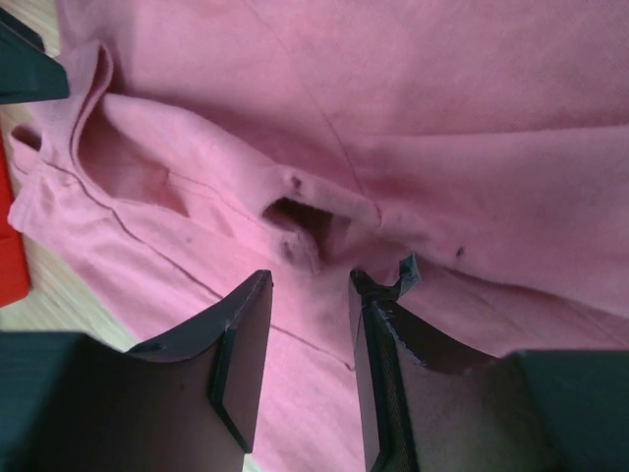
The point at x=304, y=135 appears at a camera distance of 14.9 centimetres.
Straight-line distance, the point at x=251, y=124 to the point at x=419, y=367: 12.8 centimetres.
distance from the point at x=70, y=242 to the point at x=278, y=277 is roughly 17.5 centimetres
